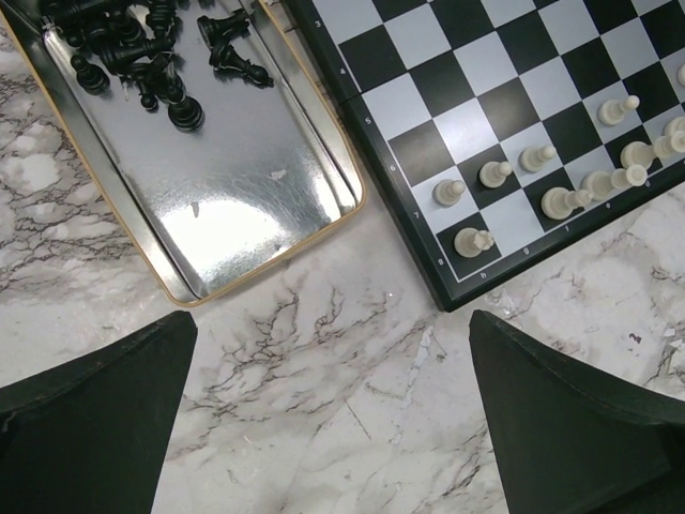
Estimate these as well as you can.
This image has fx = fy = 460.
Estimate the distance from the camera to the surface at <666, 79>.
29.8 centimetres

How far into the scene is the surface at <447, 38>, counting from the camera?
28.4 centimetres

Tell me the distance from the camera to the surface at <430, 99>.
28.2 centimetres

